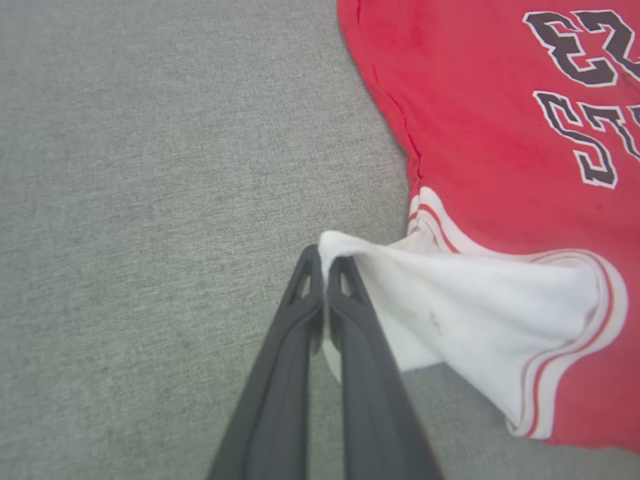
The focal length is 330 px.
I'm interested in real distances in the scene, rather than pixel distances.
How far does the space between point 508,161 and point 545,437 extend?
131 millimetres

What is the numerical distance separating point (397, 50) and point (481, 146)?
85mm

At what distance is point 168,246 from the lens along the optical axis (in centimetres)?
15.1

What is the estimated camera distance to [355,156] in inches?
6.68

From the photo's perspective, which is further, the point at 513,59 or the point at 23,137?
the point at 513,59

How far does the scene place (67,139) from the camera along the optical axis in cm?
17.5

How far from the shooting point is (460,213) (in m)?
0.16

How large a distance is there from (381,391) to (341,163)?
0.13m

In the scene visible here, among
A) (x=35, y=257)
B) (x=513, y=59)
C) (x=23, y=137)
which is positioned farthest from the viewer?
(x=513, y=59)

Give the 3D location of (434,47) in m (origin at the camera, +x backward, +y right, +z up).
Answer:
(-0.203, 0.075, 0.127)

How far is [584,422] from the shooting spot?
0.12m

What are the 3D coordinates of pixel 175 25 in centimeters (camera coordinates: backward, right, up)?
(-21.8, -9.8, 14.5)

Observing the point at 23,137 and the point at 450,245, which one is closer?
the point at 450,245

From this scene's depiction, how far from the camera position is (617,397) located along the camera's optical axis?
12.7 cm

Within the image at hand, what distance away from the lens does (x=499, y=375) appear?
0.13 meters

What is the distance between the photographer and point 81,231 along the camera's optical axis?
15.4 centimetres

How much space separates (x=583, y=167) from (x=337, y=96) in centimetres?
14.4

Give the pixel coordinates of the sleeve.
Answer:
(464, 313)
